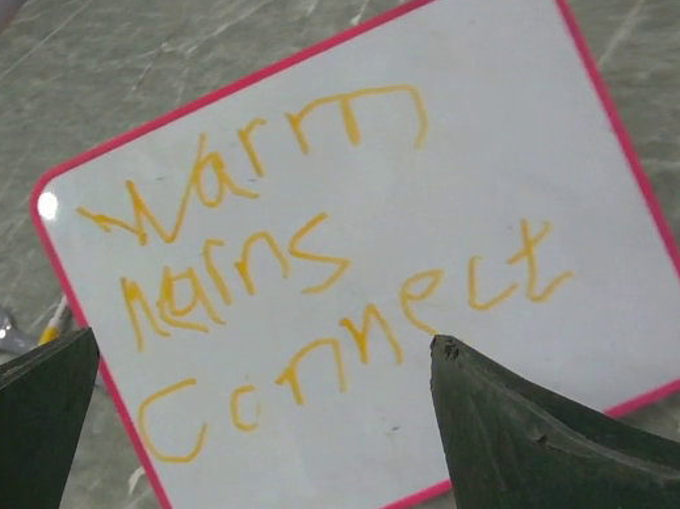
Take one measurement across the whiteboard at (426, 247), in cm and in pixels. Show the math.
Real size ≈ 34.9 cm
Edges: (109, 388), (635, 155)
Apparent size = √((635 - 109)² + (388 - 155)²) = 575 px
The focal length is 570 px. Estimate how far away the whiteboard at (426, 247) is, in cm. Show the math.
Distance = focal length · real size / apparent size = 570 · 34.9 / 575 = 34.6 cm
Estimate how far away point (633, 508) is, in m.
0.06
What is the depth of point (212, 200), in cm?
34.8
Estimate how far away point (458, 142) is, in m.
0.34
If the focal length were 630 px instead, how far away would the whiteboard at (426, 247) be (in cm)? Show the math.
Distance = focal length · real size / apparent size = 630 · 34.9 / 575 = 38.2 cm
